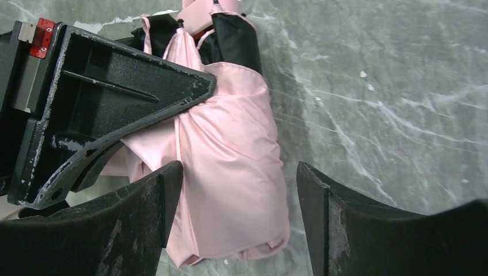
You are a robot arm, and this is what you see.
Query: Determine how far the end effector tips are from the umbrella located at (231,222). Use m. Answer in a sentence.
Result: Distance from the claw tips to the umbrella located at (231,222) is estimated at 0.032 meters.
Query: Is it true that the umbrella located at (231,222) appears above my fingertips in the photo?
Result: No.
